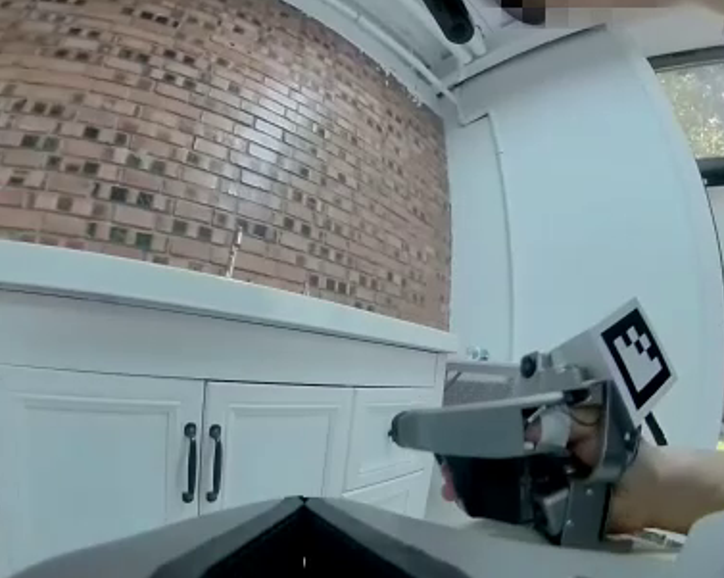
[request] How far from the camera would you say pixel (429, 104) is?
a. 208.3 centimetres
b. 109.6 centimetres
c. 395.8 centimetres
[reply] a
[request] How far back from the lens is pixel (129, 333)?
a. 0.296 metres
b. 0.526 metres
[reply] a
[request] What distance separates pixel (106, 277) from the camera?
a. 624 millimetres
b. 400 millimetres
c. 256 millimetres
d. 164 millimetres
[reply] c
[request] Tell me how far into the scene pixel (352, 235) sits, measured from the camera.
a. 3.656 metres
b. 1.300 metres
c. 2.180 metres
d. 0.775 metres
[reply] b
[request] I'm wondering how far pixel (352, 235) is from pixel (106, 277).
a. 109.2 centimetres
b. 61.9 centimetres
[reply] a
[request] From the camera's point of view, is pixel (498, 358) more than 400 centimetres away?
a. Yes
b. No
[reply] b
